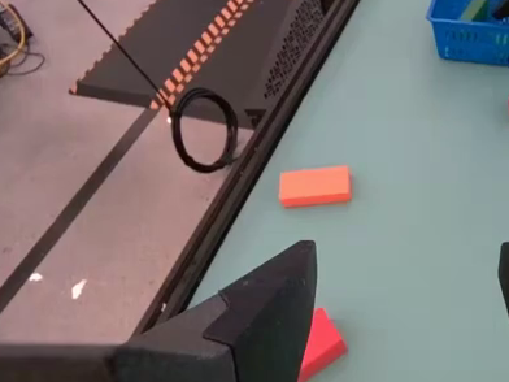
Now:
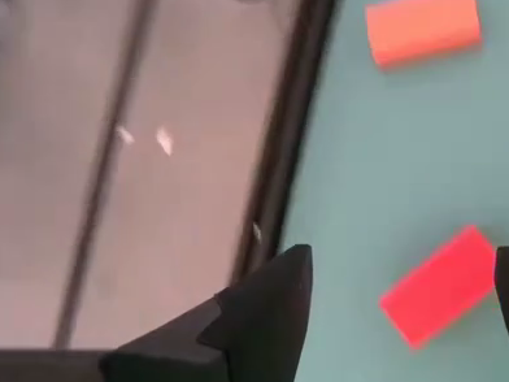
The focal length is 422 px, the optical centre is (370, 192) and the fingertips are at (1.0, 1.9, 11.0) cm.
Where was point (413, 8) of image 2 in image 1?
[310, 176]
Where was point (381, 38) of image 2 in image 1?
[287, 191]
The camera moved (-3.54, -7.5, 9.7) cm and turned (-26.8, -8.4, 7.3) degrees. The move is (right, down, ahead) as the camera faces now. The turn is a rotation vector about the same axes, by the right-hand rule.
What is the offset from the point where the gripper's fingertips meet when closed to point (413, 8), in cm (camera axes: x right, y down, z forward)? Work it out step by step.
Same point in image 1: (310, 176)
Lens distortion: small
Corrected for the turn = (310, 176) rotated by (26.8, 8.4, -7.3) degrees = (354, -35)
Disparity in x = 354 - 413 = -59 px
Pixels from centre = 354 - 370 = -16 px
Depth = (focal length · move right - pixels from centre · move ahead) / disparity = (422 · (-3.54) - (-16) · 9.7) / (-59) = (-1493.88 - (-155.2)) / (-59) = -1338.68 / (-59) = 22.7 cm
Right of the camera = (x - centre x) · depth / focal length = (413 - 370) · 22.7 / 422 = 2.3 cm
Down from the camera = (y - centre y) · depth / focal length = (8 - 192) · 22.7 / 422 = -9.9 cm
From the fingertips = (right, down, depth) - fingertips = (2.3, -9.9, 22.7) - (1.0, 1.9, 11.0) = (1.3, -11.8, 11.7) cm
Would the fingertips close on that exact spot? no
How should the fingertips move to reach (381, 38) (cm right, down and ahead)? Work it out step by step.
Same point in image 1: (287, 191)
Lens distortion: small
Corrected for the turn = (287, 191) rotated by (26.8, 8.4, -7.3) degrees = (332, -12)
Disparity in y = -12 - 38 = -50 px
Pixels from centre = -12 - 192 = -204 px
Depth = (focal length · move down - pixels from centre · move ahead) / disparity = (422 · (-7.5) - (-204) · 9.7) / (-50) = (-3165 - (-1978.8)) / (-50) = -1186.2 / (-50) = 23.7 cm
Right of the camera = (x - centre x) · depth / focal length = (381 - 370) · 23.7 / 422 = 0.6 cm
Down from the camera = (y - centre y) · depth / focal length = (38 - 192) · 23.7 / 422 = -8.6 cm
From the fingertips = (right, down, depth) - fingertips = (0.6, -8.6, 23.7) - (1.0, 1.9, 11.0) = (-0.4, -10.5, 12.7) cm
Would the fingertips close on that exact spot? no
